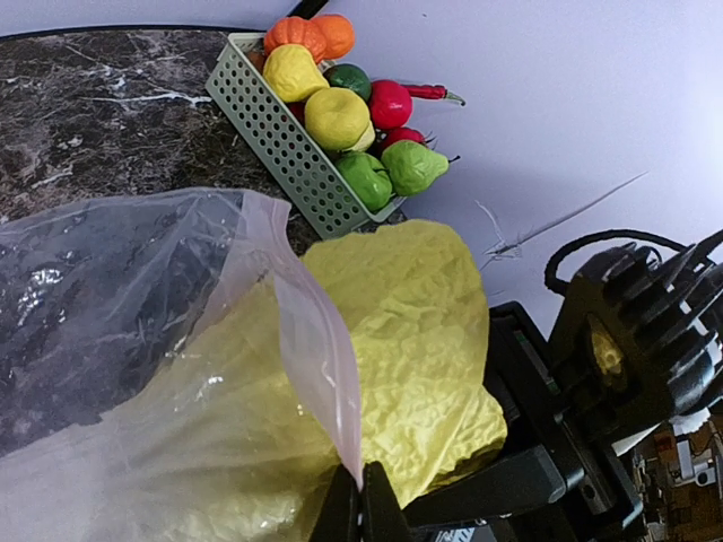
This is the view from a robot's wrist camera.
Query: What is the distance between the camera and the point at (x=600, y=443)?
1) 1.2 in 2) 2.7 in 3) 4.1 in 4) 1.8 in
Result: 3
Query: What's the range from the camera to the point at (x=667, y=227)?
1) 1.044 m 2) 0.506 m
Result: 2
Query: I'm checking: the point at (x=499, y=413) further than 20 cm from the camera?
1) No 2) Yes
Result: 1
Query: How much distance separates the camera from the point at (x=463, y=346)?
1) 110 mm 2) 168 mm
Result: 1
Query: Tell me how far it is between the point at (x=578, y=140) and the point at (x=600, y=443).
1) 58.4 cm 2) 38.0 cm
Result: 1
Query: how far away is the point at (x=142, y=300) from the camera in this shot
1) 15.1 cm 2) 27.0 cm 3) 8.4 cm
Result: 2
